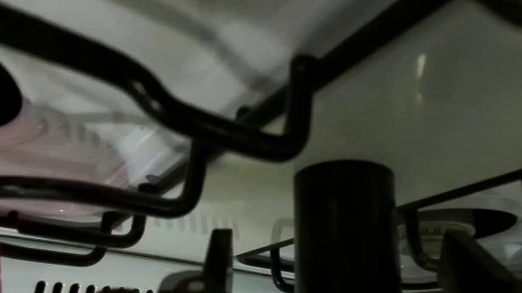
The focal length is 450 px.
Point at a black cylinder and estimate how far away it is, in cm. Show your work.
Location: (347, 264)
Opposite edges: (295, 256), (397, 253)
Span in pixels = √((397 - 295)² + (256 - 253)²) = 102 px
Real span ≈ 3.7 cm
Distance = focal length × real span / span in pixels = 450 × 3.7 / 102 = 16.3 cm
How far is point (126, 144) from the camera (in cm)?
20.9
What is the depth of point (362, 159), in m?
0.165
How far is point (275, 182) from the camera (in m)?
0.189
